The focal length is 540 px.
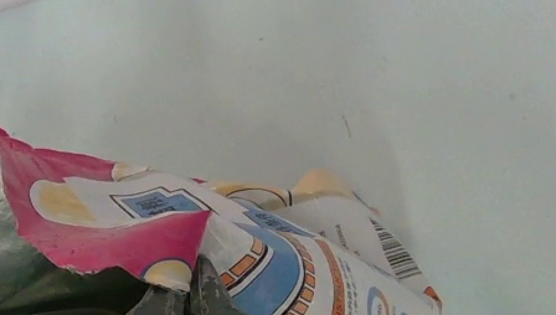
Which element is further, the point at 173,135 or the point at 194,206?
the point at 173,135

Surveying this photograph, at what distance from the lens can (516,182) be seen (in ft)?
1.524

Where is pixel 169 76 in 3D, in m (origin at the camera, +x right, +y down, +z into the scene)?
(-0.120, -0.089, 0.585)

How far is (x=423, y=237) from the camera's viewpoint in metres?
0.449

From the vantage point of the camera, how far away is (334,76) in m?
0.550

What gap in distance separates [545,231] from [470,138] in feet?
0.321

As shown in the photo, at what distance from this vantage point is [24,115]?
589 millimetres

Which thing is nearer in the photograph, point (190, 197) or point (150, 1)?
point (190, 197)

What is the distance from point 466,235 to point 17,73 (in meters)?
0.527

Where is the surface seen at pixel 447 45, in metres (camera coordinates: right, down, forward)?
(0.157, -0.105, 0.550)

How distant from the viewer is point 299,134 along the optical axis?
520mm

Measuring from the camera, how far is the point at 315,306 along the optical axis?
6.66 inches

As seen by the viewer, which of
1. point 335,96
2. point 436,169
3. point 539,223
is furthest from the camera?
point 335,96

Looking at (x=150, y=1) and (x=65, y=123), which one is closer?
(x=65, y=123)

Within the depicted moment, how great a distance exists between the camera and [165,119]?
55.4 cm

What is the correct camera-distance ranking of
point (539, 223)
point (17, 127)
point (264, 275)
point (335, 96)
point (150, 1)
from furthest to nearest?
point (150, 1)
point (17, 127)
point (335, 96)
point (539, 223)
point (264, 275)

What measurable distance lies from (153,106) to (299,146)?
16.8cm

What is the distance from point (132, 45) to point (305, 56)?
0.205 m

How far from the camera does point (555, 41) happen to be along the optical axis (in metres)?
0.534

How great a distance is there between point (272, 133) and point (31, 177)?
0.374 m

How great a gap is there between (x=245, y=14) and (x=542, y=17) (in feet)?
0.948

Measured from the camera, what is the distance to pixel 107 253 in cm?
12.4

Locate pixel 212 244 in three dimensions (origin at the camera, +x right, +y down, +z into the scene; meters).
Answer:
(-0.019, 0.025, 0.148)
